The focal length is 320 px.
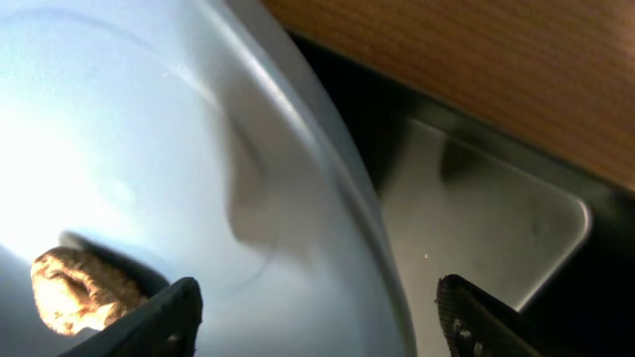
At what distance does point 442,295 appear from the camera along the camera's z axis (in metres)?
0.09

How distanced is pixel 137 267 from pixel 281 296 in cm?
6.5

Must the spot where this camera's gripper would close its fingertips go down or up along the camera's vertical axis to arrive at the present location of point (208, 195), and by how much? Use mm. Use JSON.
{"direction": "up", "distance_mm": 27}

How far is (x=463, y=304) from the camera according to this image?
8.0 centimetres

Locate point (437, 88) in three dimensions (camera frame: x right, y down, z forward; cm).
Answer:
(4.0, -3.1, 11.0)

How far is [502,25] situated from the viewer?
102 mm

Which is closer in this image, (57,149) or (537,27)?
(537,27)

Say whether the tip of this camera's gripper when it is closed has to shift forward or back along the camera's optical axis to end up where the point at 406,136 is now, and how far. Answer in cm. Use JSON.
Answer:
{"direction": "forward", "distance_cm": 2.2}

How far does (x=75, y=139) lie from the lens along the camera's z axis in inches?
4.90

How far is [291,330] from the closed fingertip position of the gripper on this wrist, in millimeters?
60

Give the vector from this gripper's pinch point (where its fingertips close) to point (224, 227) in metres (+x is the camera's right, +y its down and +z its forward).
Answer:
(-0.038, -0.014, 0.037)

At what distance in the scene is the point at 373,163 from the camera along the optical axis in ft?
0.40

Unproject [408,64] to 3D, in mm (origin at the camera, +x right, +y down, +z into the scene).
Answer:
(30, -39, 109)

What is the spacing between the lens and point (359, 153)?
12.1 cm

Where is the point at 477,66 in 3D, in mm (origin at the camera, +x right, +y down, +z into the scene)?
(53, -38, 107)

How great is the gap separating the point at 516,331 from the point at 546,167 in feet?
0.25

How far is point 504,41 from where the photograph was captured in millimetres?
103

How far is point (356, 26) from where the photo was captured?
0.354 feet

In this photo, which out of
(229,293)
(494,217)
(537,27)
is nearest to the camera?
(537,27)

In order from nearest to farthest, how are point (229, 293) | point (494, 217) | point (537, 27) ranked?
point (537, 27)
point (494, 217)
point (229, 293)

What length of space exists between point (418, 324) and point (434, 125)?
0.292 ft

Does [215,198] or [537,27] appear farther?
[215,198]

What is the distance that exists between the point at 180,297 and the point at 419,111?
94 mm

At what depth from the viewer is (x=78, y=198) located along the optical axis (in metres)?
0.14

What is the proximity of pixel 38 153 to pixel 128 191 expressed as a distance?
3.9cm

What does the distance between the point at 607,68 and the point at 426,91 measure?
0.06m

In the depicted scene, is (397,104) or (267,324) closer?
(397,104)
